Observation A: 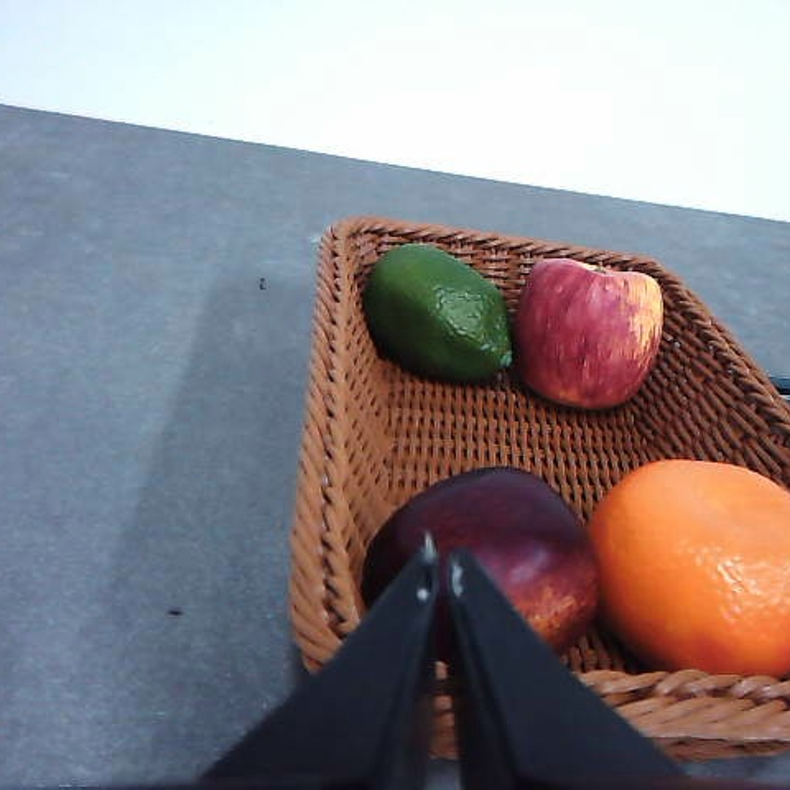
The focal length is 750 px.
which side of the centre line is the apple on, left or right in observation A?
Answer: Right
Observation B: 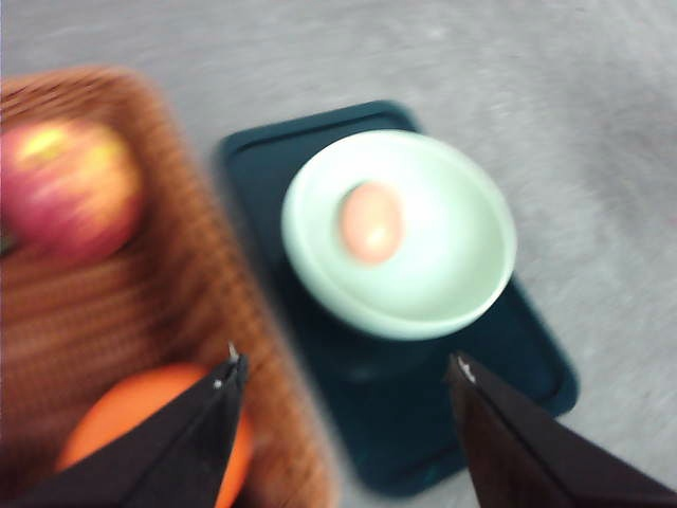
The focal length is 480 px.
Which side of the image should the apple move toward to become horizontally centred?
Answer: Right
